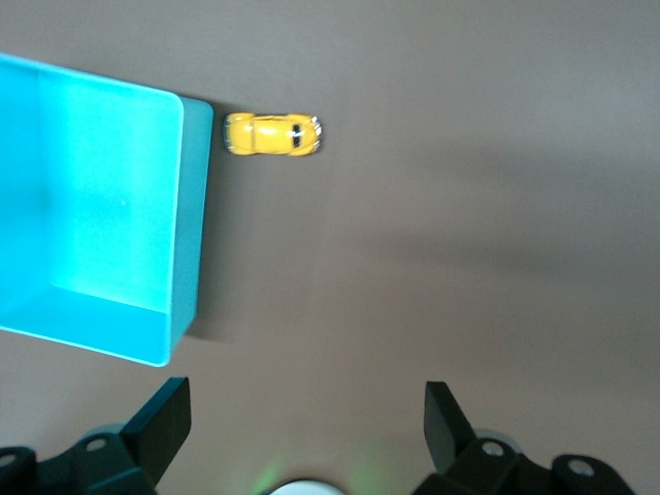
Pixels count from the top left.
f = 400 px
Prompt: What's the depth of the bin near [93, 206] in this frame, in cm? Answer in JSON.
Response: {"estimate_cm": 53.7}

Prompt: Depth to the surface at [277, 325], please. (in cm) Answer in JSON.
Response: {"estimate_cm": 57.0}

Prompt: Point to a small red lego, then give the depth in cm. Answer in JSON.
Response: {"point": null, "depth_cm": null}

